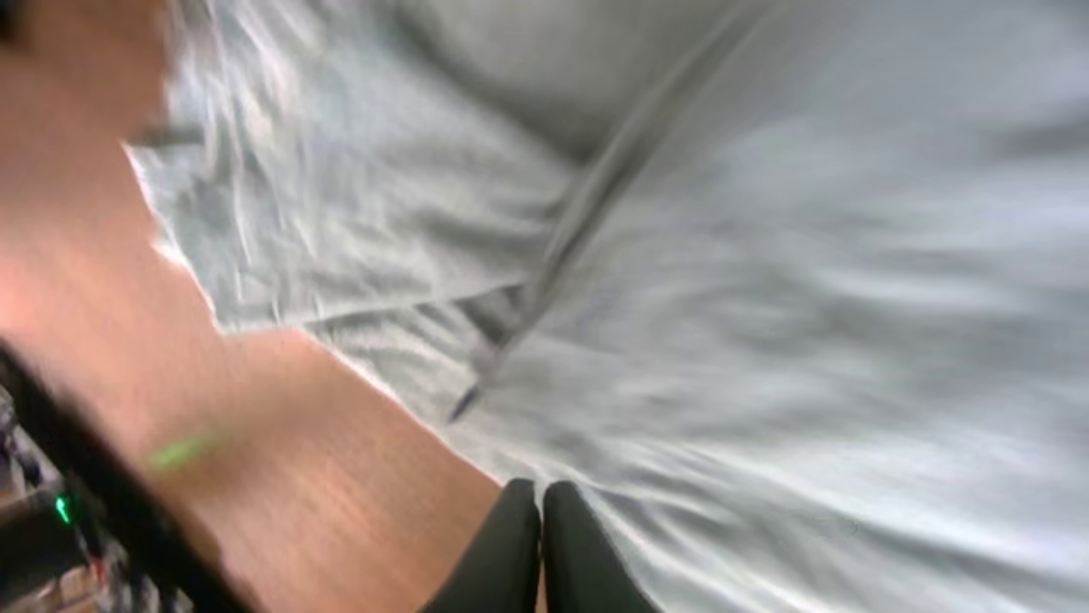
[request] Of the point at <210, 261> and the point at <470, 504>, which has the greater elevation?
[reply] point at <210, 261>
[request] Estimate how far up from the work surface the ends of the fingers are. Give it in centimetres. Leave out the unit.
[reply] 9.2
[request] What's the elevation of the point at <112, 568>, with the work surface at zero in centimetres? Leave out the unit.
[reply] 3.0
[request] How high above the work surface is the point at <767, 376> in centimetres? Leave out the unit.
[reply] 2.1
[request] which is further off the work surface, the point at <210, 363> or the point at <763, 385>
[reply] point at <763, 385>
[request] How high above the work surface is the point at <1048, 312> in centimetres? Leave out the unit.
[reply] 1.7
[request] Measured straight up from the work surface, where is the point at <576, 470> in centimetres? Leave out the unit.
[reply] 1.9
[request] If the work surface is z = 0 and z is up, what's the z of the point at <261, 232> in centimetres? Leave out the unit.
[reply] 1.5
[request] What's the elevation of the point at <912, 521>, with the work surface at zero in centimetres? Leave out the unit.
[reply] 1.9
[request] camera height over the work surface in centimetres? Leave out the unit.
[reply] 16.2
